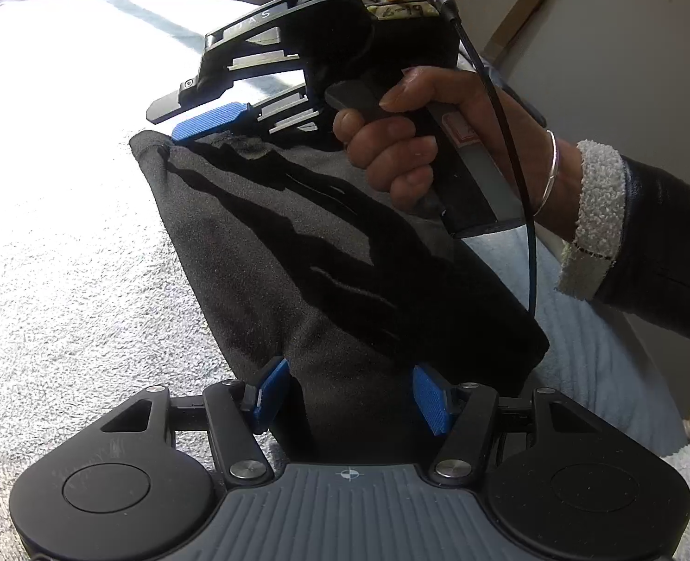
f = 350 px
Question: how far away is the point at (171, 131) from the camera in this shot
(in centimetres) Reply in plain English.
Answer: The range from the camera to the point at (171, 131) is 22.1 centimetres.

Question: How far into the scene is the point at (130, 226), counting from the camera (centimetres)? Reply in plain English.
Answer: The camera is separated from the point at (130, 226) by 15.8 centimetres.

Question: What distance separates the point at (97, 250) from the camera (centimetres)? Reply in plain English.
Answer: The range from the camera to the point at (97, 250) is 14.0 centimetres.

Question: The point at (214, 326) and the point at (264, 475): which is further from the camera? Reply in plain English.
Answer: When the point at (214, 326) and the point at (264, 475) are compared by camera distance, the farther is the point at (214, 326).

